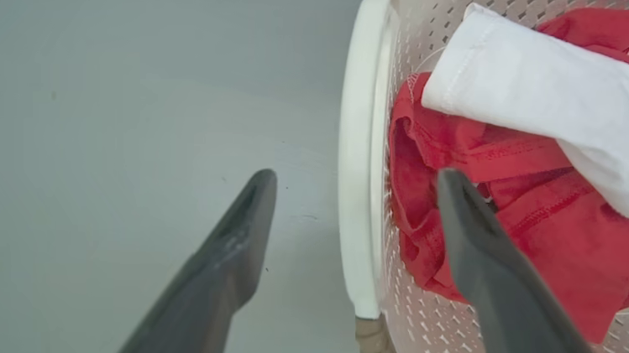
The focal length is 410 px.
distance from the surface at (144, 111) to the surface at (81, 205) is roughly 9cm
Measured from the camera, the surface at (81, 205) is 33cm away.
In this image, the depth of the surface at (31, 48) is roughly 33cm.
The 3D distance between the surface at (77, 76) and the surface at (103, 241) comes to 13cm.
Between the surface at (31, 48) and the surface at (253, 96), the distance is 18cm.
